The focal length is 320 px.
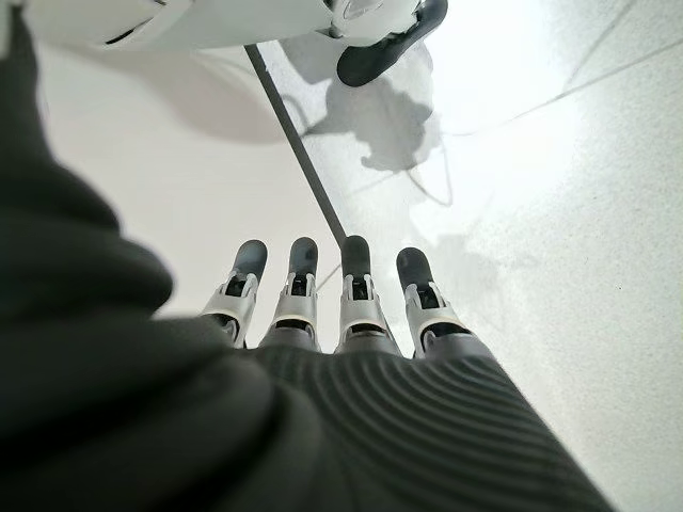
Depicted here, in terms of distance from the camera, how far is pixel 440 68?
1.604ft

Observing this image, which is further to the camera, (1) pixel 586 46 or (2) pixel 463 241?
(2) pixel 463 241

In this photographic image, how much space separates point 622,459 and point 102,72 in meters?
0.967

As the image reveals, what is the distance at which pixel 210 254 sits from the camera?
0.354 meters

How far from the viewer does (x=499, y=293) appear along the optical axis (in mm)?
557

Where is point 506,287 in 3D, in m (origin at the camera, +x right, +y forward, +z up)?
(0.330, 0.550, -0.049)

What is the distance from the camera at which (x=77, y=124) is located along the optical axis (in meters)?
0.286

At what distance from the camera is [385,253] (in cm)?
62.0

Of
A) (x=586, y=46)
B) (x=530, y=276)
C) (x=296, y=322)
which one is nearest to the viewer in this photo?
(x=296, y=322)

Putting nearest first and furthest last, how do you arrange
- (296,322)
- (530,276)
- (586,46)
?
(296,322) < (586,46) < (530,276)

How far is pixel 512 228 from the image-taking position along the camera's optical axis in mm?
517

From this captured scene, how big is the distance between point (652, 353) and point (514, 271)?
0.772 feet

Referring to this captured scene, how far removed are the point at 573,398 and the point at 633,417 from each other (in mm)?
91

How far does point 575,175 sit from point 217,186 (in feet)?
1.652

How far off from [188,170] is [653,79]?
0.591m

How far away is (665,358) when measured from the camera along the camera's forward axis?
1.581 ft

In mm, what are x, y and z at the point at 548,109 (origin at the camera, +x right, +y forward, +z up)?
(330, 450, 211)

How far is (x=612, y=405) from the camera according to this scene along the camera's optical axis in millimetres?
538

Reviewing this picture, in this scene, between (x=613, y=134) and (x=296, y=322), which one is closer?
(x=296, y=322)

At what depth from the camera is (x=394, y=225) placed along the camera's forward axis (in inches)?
23.44

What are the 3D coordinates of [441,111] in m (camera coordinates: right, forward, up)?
(0.201, 0.506, 0.233)

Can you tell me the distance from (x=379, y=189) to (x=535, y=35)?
0.296m
